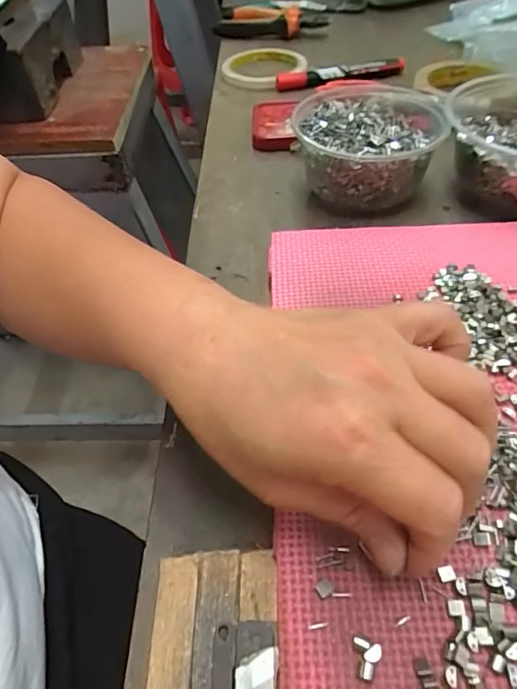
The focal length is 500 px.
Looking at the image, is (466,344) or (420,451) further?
(466,344)

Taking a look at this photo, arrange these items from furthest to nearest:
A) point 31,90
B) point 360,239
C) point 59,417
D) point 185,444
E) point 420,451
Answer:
point 59,417
point 31,90
point 360,239
point 185,444
point 420,451

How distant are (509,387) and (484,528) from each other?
8.3 centimetres

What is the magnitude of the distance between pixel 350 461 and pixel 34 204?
0.245 meters

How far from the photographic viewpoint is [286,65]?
58.1 centimetres

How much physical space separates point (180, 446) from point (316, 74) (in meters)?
0.454

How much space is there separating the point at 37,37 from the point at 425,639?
723 mm

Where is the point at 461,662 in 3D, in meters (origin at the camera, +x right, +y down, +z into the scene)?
(0.073, 0.114, 0.181)

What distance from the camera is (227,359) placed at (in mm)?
184

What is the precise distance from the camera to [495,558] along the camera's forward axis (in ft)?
0.682

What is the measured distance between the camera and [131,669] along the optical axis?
20.2 cm

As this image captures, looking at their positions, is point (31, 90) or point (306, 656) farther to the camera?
point (31, 90)

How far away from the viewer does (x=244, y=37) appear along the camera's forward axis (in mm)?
654

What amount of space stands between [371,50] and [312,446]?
2.165 feet

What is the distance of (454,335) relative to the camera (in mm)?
196

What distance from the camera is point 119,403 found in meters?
1.160

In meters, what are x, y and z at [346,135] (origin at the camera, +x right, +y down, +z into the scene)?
(0.064, -0.153, 0.367)

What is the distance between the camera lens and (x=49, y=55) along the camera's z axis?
2.012ft

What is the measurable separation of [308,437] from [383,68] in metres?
0.533

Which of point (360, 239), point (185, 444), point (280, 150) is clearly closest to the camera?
point (185, 444)

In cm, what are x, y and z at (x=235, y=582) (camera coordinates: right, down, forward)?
(-1.0, 10.4, 22.1)

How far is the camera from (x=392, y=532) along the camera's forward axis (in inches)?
7.11

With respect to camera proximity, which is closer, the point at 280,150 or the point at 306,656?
the point at 306,656
